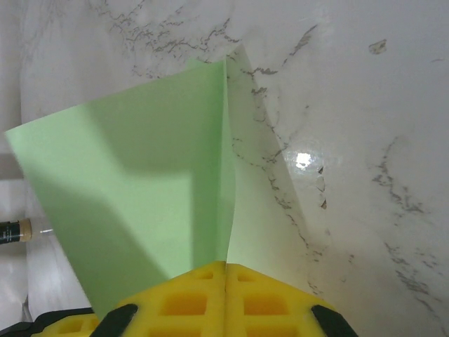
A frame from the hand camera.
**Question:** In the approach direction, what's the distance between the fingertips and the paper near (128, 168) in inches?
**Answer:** about 1.3 in

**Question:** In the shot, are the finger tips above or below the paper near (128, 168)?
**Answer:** below

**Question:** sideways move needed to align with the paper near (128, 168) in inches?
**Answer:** 1.6 in left

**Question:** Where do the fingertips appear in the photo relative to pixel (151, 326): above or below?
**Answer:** above

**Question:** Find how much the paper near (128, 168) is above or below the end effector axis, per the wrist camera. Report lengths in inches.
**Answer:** 1.0 in up

